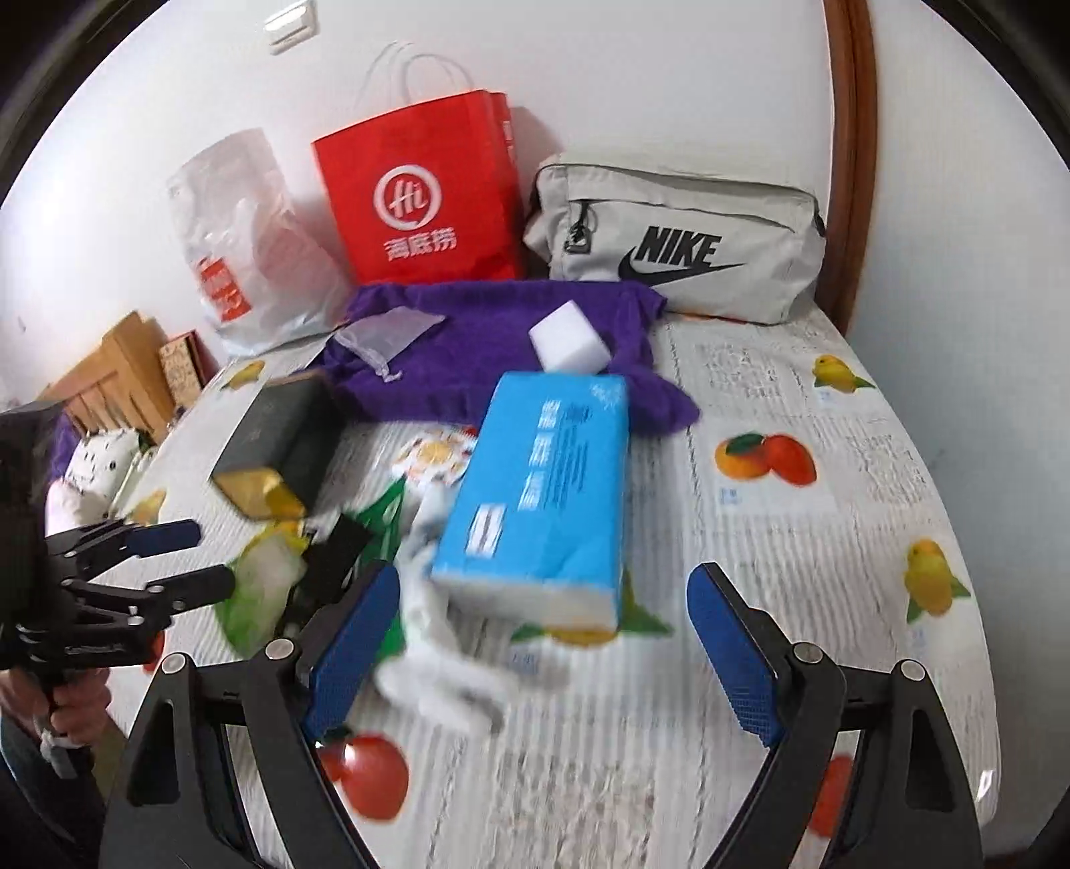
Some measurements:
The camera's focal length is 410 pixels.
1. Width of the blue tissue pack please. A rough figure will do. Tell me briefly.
Approximately 3 inches.
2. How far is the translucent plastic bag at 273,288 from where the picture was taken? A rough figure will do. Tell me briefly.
Roughly 16 inches from the viewpoint.
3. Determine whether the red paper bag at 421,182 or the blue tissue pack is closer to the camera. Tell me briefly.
Pretty sure it's the blue tissue pack.
